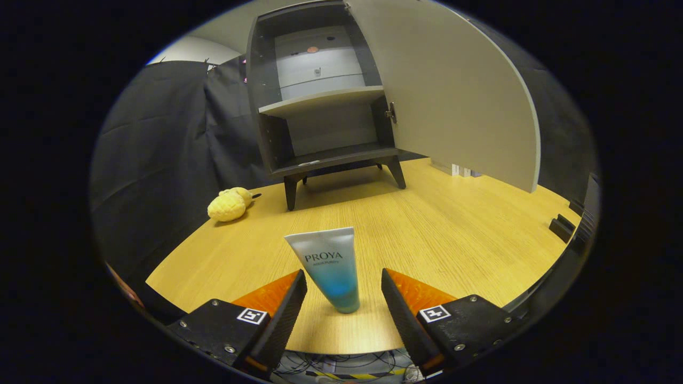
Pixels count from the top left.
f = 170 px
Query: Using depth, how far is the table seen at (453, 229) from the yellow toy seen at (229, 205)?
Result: 58.0 cm
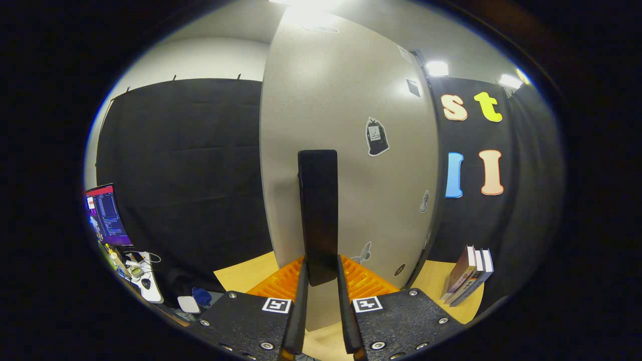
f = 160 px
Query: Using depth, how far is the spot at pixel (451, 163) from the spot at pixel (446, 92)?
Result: 54.3 cm
